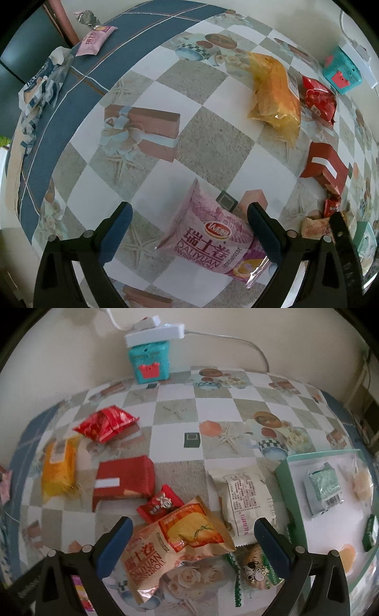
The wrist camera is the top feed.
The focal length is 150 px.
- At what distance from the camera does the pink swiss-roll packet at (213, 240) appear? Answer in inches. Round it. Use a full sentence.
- The range from the camera to the pink swiss-roll packet at (213, 240) is 3in.
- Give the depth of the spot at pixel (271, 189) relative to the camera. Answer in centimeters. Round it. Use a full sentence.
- The spot at pixel (271, 189) sits 13cm from the camera.
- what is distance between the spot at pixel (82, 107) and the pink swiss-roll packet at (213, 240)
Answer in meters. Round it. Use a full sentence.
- The distance of the spot at pixel (82, 107) from the pink swiss-roll packet at (213, 240) is about 0.21m.
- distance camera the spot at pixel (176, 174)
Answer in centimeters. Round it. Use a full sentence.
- The spot at pixel (176, 174) has a depth from the camera of 13cm.
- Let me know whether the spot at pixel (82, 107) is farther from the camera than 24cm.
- no
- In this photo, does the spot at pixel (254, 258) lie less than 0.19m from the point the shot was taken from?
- yes
